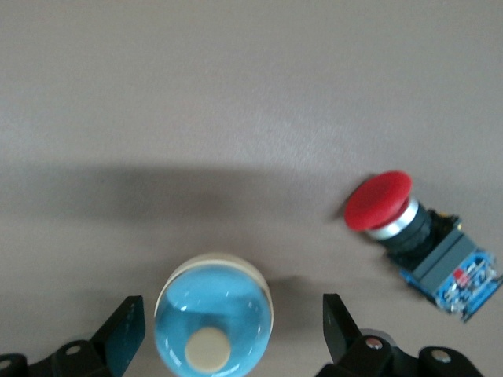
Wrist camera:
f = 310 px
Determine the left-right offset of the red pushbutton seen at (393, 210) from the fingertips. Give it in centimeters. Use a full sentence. The lateral offset of the red pushbutton seen at (393, 210) from the gripper fingertips is 7.3 cm right.
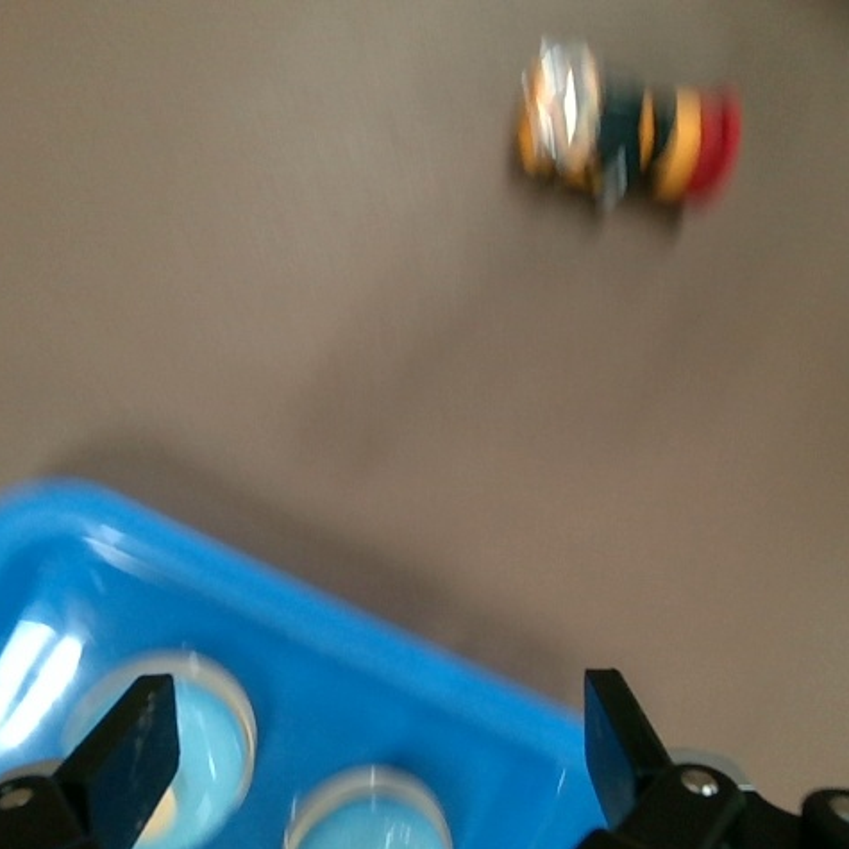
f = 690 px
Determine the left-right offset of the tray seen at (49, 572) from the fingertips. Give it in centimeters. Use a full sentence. The lateral offset of the tray seen at (49, 572) from the gripper fingertips is 11.8 cm left.
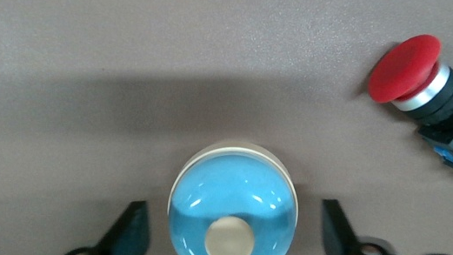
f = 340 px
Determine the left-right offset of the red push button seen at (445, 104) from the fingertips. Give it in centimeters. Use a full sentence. The lateral offset of the red push button seen at (445, 104) from the gripper fingertips is 9.0 cm right.
